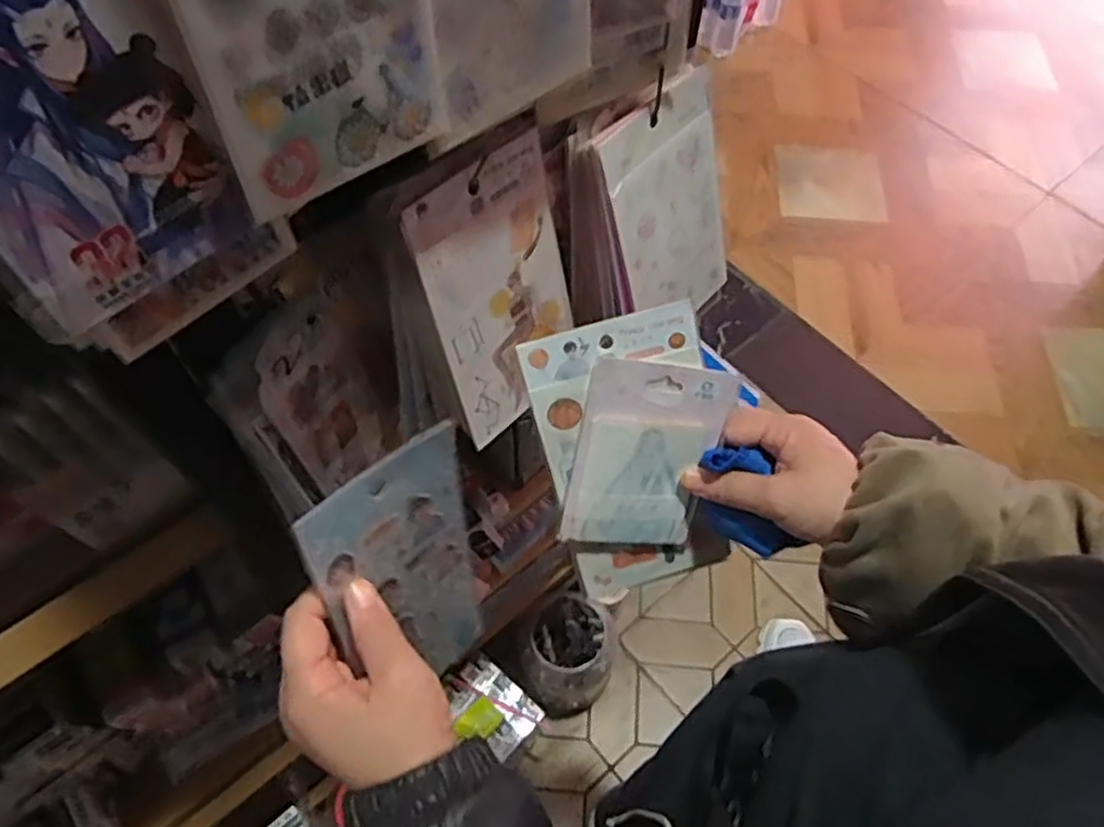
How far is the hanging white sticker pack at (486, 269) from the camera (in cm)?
46.4
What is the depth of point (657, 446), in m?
0.444
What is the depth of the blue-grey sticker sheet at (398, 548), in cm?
40.9
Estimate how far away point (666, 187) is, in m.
0.509
